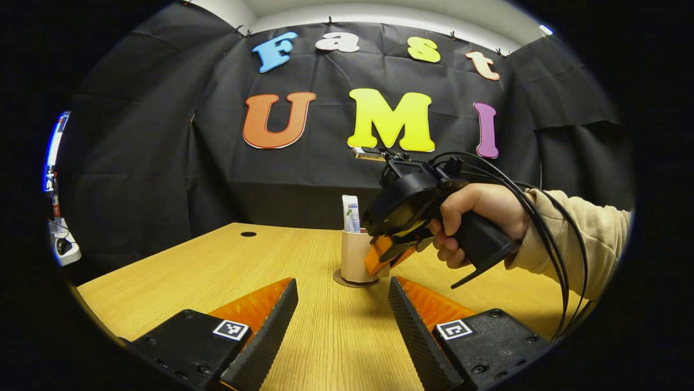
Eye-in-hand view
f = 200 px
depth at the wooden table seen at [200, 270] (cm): 27.8
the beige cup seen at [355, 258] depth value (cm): 30.1
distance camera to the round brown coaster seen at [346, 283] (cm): 31.6
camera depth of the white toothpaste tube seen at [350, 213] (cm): 32.9
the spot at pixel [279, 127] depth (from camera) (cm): 68.0
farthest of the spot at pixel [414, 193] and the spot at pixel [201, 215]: spot at pixel [201, 215]
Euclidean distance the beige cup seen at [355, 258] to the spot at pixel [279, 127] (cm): 61.7
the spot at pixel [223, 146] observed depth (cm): 63.4
